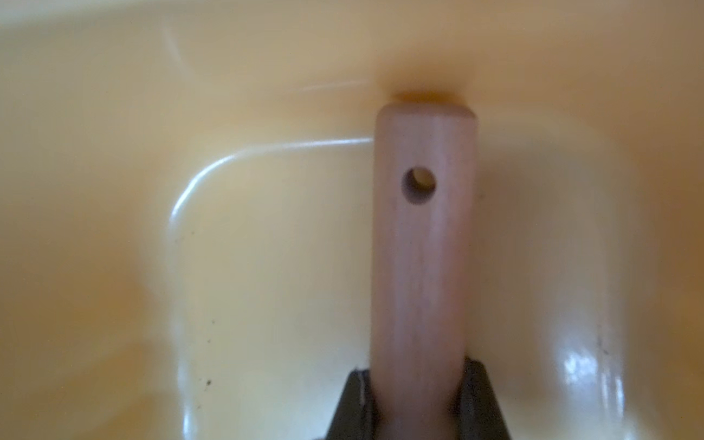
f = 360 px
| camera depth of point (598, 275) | 90 mm |
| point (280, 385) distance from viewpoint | 123 mm |
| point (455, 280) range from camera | 79 mm |
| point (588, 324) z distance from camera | 92 mm |
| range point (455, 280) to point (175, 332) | 97 mm |
